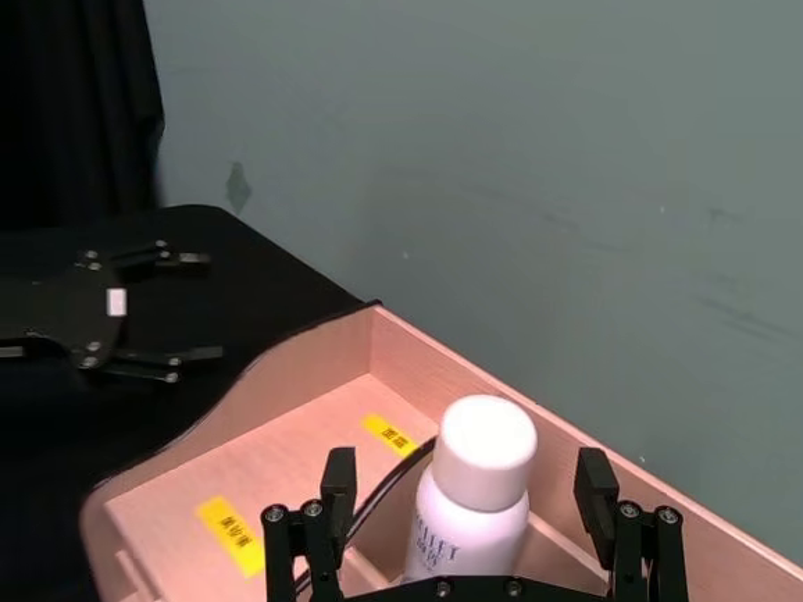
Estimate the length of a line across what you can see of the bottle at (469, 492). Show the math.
Actual size ≈ 4.1 cm
Opposite edges: (418, 484), (528, 502)
Apparent size = √((528 - 418)² + (502 - 484)²) = 111 px
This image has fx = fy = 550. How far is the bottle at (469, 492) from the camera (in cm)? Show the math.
Distance = focal length × actual size / apparent size = 550 × 4.1 / 111 = 20.3 cm
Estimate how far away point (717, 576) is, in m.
0.240
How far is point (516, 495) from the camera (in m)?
0.190
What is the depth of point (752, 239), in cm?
34.2
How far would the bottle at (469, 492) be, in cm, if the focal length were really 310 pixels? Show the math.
Distance = focal length × actual size / apparent size = 310 × 4.1 / 111 = 11.5 cm
